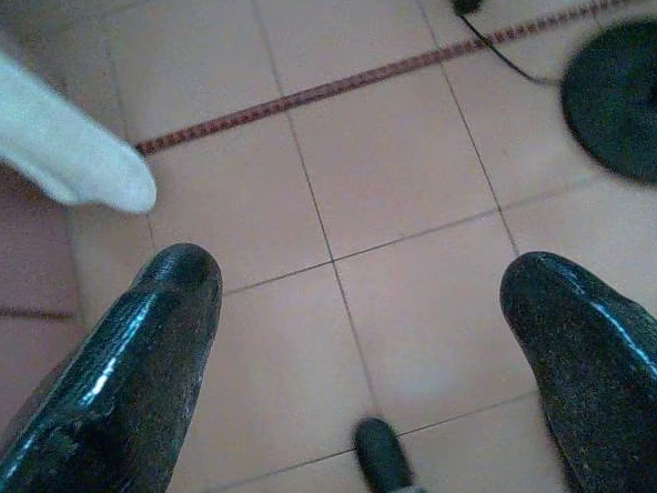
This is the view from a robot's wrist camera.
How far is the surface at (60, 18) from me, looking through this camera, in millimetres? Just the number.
926
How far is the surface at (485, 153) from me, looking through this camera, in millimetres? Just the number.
791
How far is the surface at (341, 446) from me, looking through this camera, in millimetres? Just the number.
700
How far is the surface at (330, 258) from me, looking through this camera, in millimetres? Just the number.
768
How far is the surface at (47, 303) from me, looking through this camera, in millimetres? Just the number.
686
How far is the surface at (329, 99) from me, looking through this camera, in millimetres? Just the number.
836
